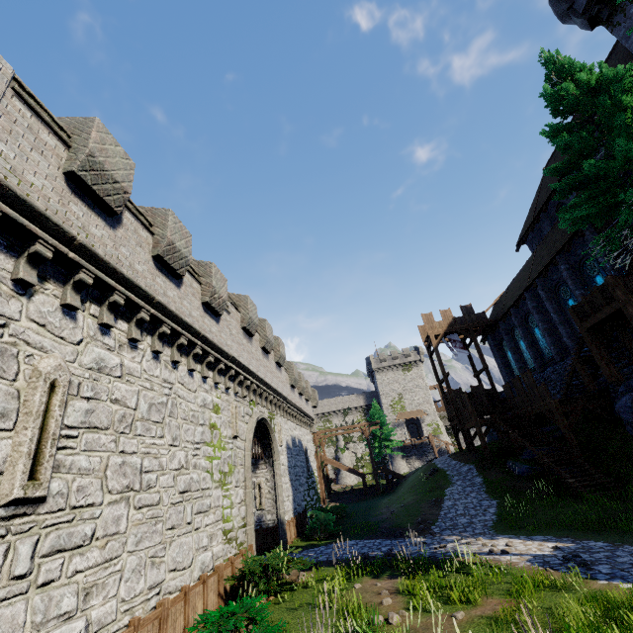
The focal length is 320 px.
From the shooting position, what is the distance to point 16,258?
589 centimetres

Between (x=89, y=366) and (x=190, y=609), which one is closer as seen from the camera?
(x=89, y=366)

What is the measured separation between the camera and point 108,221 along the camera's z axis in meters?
7.86

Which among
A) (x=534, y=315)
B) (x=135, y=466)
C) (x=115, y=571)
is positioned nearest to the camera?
(x=115, y=571)

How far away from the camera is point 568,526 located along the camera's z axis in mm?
12195

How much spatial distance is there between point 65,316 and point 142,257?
288cm

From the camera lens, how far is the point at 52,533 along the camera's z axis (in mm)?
5527

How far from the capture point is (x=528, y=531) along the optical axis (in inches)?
495

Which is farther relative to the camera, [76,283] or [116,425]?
[116,425]

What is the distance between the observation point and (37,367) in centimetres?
580

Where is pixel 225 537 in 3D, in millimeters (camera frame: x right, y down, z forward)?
(-3236, 7819, 11195)

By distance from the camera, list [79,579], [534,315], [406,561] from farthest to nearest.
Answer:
[534,315]
[406,561]
[79,579]

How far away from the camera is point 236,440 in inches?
547

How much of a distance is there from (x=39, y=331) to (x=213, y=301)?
6.58 metres

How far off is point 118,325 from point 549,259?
1012 inches

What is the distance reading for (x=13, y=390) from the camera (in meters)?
5.37

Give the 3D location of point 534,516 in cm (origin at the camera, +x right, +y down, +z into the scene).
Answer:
(961, 882, 1395)

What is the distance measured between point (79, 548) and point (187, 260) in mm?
7801

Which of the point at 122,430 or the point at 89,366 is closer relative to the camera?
the point at 89,366

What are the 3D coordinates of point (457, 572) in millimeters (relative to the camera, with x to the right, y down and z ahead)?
(4297, 7794, 9648)

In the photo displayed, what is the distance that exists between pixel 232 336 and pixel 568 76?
1897 cm

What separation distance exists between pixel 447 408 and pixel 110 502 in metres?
29.8

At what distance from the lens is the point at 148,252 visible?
30.6 feet
